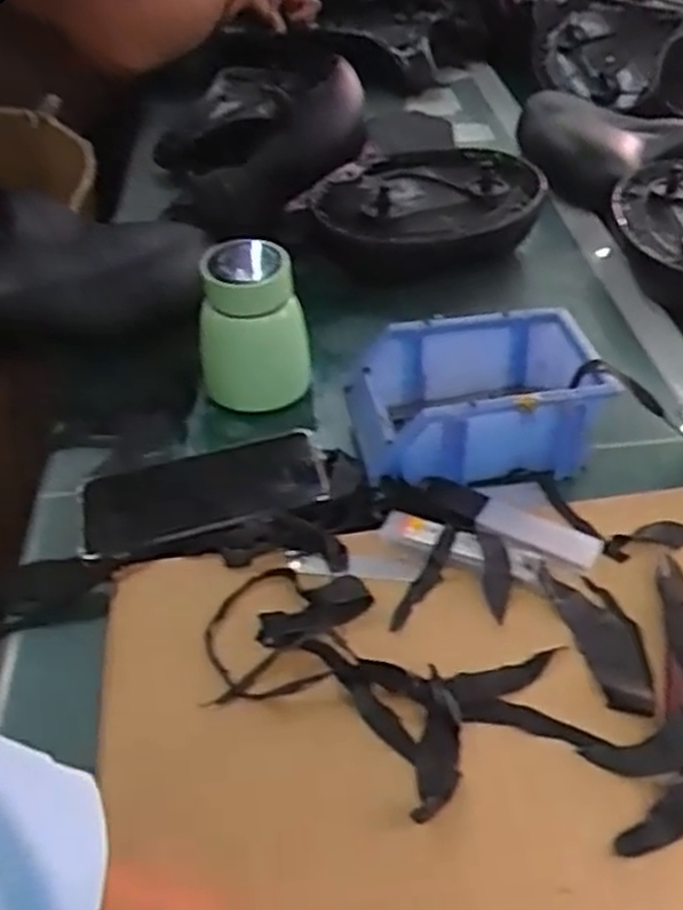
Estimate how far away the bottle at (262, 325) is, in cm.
67.5
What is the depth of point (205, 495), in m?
0.591
